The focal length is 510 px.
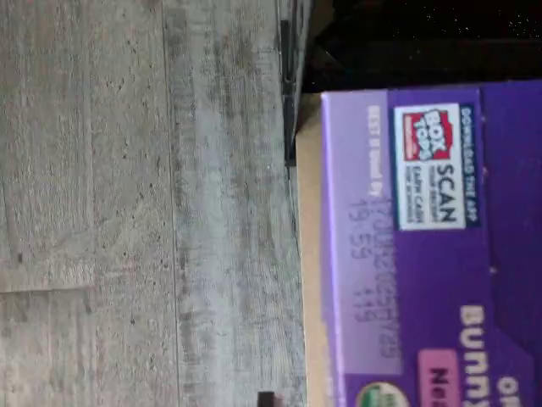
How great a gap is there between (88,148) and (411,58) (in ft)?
0.787

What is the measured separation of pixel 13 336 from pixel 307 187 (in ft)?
0.777

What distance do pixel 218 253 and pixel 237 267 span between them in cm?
1.8

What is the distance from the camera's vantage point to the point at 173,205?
374 millimetres

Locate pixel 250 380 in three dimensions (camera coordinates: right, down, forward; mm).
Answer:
(-20, 119, 365)

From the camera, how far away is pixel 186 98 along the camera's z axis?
0.381 meters

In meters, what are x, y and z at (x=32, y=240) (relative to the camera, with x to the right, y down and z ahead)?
(-0.177, 0.020, 0.370)

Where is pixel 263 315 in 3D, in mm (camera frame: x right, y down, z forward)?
(-11, 75, 369)

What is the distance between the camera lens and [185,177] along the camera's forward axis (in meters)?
0.376

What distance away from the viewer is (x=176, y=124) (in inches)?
14.93

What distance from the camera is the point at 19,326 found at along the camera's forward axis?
36.5 cm

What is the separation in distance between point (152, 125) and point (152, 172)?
3.5 centimetres

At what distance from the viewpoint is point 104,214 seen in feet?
1.222

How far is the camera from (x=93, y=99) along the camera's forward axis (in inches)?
14.93

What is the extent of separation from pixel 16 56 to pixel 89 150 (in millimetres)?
90

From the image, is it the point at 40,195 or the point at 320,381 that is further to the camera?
the point at 40,195

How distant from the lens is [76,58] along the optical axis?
0.381m

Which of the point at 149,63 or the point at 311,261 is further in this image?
the point at 149,63

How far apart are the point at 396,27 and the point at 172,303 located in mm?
236

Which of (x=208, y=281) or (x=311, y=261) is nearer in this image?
(x=311, y=261)

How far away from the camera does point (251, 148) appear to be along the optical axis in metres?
0.379
